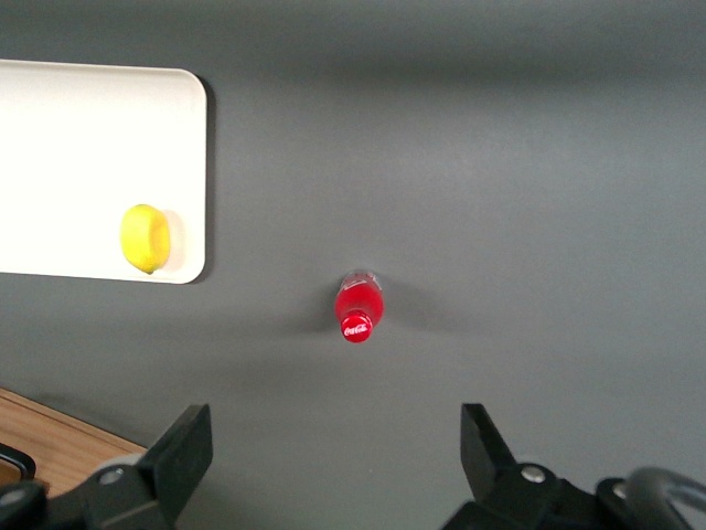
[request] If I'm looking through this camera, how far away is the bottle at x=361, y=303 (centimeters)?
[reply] 41.7 centimeters
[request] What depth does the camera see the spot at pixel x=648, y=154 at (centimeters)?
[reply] 52.9 centimeters
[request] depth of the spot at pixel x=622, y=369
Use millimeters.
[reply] 567 millimeters
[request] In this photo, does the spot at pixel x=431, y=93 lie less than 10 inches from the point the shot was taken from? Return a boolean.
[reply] false
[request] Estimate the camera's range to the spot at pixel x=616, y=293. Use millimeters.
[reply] 553 millimeters
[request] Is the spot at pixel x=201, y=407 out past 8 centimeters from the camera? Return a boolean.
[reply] true
